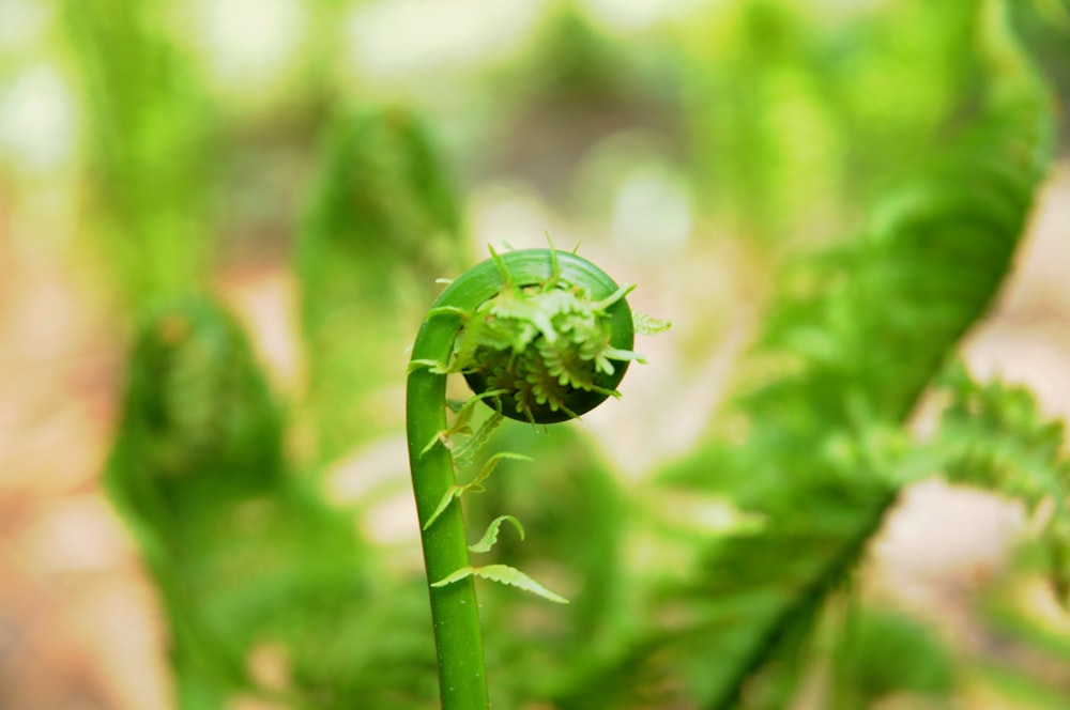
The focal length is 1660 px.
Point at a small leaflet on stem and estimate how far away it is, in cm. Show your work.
Pixel: (502, 579)
Edge pixels: (432, 582), (567, 600)
Size in pixels = √((567 − 432)² + (600 − 582)²) = 136 px
Actual size ≈ 1.9 cm
Depth = focal length × actual size ÷ size in pixels = 1660 × 1.9 ÷ 136 = 23.2 cm
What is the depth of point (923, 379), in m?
0.334
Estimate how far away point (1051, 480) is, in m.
0.282
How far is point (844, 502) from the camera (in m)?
0.317
